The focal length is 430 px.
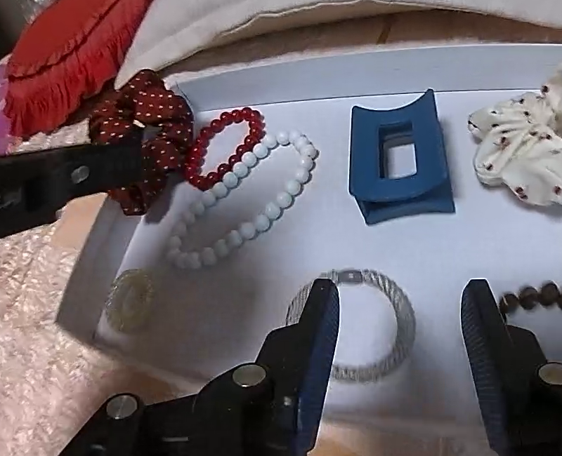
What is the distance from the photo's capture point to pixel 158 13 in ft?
1.218

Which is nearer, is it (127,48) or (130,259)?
(130,259)

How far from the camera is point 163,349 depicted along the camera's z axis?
0.237 m

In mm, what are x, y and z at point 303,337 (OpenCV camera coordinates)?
(4, 25, 95)

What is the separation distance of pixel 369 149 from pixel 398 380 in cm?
11.5

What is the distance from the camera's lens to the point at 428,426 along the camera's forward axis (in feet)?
0.531

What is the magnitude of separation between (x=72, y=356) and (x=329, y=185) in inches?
8.17

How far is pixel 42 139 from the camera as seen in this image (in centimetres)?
46.4

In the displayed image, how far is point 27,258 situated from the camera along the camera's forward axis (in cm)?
34.7

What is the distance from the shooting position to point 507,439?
0.061 metres

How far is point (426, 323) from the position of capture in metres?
0.185

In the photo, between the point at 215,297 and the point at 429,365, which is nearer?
the point at 429,365

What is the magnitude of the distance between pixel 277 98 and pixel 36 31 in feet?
1.387

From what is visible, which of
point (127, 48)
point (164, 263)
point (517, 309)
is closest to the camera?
point (517, 309)

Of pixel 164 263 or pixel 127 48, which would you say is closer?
pixel 164 263

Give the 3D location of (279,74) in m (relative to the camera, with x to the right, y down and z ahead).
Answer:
(-0.004, -0.107, 0.294)

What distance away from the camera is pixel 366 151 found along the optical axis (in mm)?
217

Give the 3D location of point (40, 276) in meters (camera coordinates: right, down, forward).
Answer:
(-0.205, 0.044, 0.324)

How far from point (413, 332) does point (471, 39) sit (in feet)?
0.727

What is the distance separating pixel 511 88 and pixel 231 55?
25.7 cm

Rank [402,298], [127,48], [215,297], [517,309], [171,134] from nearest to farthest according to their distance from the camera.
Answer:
[517,309]
[402,298]
[215,297]
[171,134]
[127,48]

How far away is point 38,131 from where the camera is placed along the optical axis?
1.571ft
